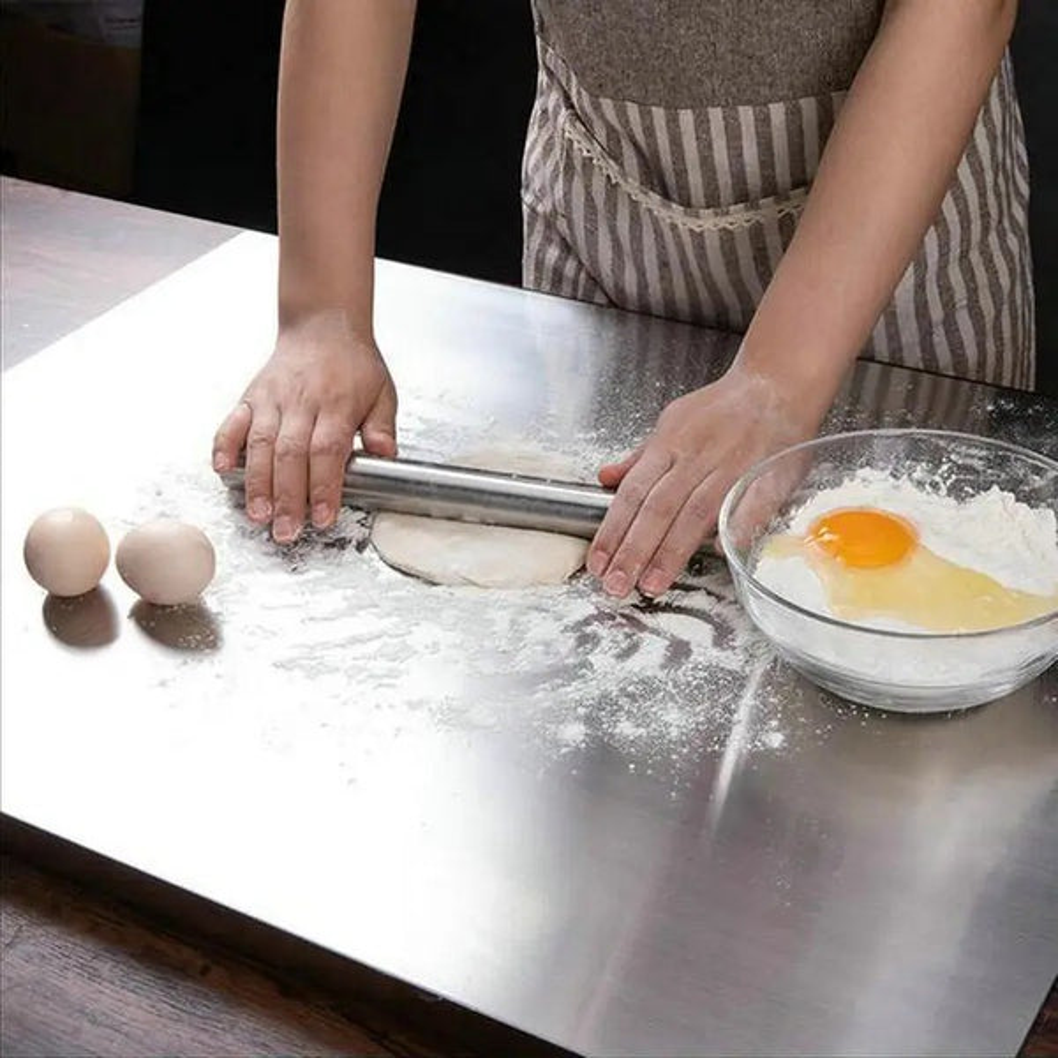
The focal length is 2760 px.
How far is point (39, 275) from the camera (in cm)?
195.1
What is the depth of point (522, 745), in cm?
144.9
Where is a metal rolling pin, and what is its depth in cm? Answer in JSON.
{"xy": [466, 494], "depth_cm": 161.6}
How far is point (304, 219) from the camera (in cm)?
179.5
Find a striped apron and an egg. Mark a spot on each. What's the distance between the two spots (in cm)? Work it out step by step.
Striped apron: pixel (748, 207), depth ≈ 182.0 cm
Egg: pixel (166, 563), depth ≈ 153.3 cm
Gap in the image plane ≈ 41.6 cm
Depth gap = 182.0 − 153.3 = 28.7 cm
Distance = √(gap in the image plane² + depth gap²) = √(41.6² + 28.7²) = 50.5 cm
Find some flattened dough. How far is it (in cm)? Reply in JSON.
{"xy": [482, 542], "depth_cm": 160.5}
